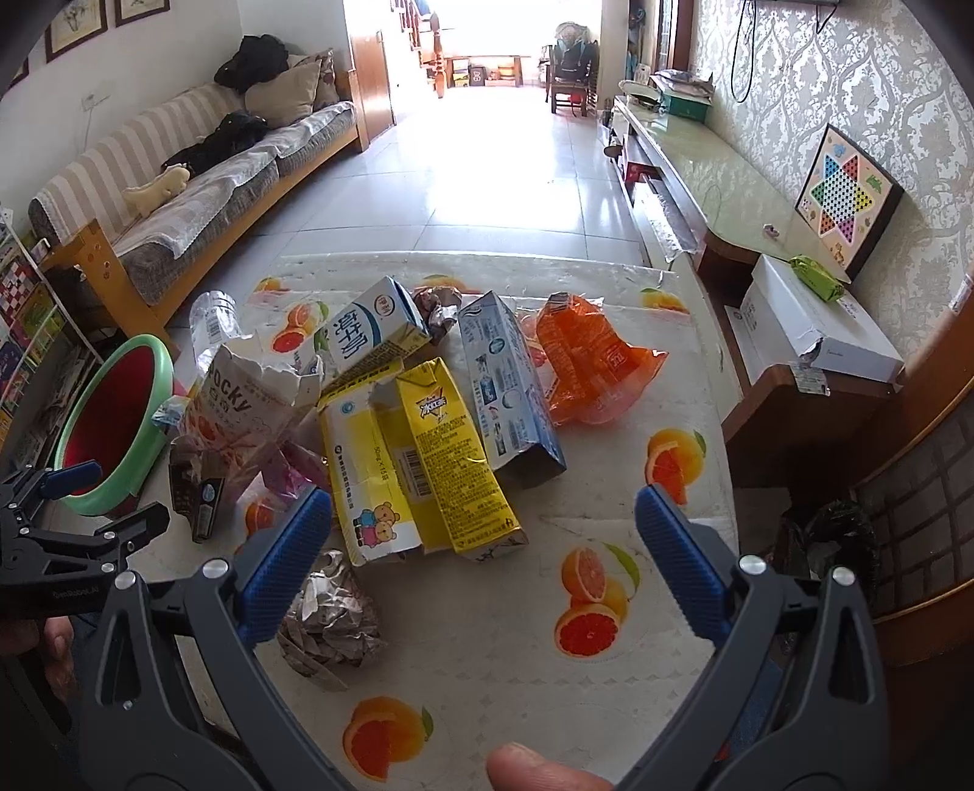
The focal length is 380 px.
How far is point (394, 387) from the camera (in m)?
0.256
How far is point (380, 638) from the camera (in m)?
0.195
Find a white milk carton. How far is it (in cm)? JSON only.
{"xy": [371, 335], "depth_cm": 26.5}
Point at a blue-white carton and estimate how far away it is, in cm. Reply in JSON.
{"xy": [504, 384], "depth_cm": 25.0}
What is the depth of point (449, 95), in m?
3.214
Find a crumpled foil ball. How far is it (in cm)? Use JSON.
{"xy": [332, 615], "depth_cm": 15.4}
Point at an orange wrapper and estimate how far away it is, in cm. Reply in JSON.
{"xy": [584, 365], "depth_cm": 28.0}
